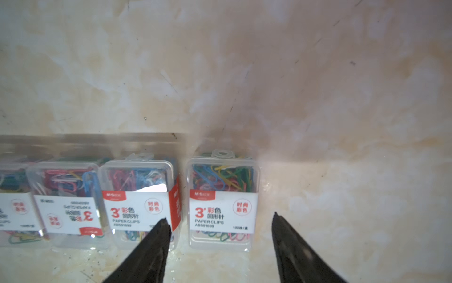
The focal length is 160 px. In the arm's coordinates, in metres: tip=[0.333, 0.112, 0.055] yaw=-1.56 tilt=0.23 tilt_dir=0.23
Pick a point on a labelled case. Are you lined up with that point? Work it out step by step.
Labelled case: at (222, 176)
Spot straight below the gripper: (223, 207)
Gap right in the image ≈ -0.002 m
Gap up in the image ≈ 0.021 m
Image right, in the arm's axes = (cos(yaw), sin(yaw)) = (cos(-1.56), sin(-1.56)) = (0.011, -1.000)
Image up, in the arm's axes = (-sin(yaw), cos(yaw)) = (1.000, 0.011)
Move = gap right * image right + gap up * image up = -0.002 * (0.011, -1.000) + 0.021 * (1.000, 0.011) = (0.021, 0.002) m
New position = tip + move = (0.333, 0.112) + (0.021, 0.002) = (0.354, 0.114) m
Length of the move = sqrt(0.021^2 + 0.002^2) = 0.021 m
Lined up (within 0.02 m)? 0.021 >= 0.02, so no
